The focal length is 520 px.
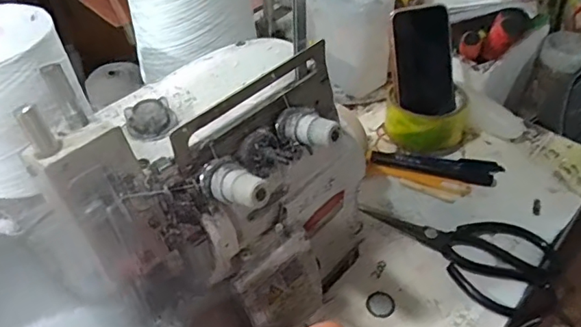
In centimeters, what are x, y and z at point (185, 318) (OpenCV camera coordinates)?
(-6.9, 10.2, 34.5)

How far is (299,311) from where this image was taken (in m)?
0.41

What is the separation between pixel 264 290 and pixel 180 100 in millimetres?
148

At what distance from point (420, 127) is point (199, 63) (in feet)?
0.92

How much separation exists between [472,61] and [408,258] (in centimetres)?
28.7

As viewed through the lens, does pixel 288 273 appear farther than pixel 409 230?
No

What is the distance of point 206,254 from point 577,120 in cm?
51.0

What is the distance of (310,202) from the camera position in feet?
1.34

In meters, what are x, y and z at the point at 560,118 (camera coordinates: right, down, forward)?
(0.335, -0.057, 0.635)

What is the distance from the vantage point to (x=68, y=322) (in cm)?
34.3

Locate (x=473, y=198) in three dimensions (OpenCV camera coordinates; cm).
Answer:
(19.5, 3.7, 54.9)

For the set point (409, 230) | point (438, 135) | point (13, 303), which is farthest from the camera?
point (438, 135)

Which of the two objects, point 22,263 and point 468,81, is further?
point 468,81

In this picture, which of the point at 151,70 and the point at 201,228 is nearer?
the point at 201,228

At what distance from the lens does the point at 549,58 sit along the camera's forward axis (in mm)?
694

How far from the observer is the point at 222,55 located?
1.290 ft

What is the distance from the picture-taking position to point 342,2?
1.932 ft

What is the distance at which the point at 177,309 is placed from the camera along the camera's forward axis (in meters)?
0.34

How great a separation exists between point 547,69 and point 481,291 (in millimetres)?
382

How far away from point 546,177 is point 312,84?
0.34 m

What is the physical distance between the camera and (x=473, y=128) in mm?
604

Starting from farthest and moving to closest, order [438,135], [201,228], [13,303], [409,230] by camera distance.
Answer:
[438,135] > [409,230] > [13,303] > [201,228]

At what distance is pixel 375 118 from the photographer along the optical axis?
634 mm
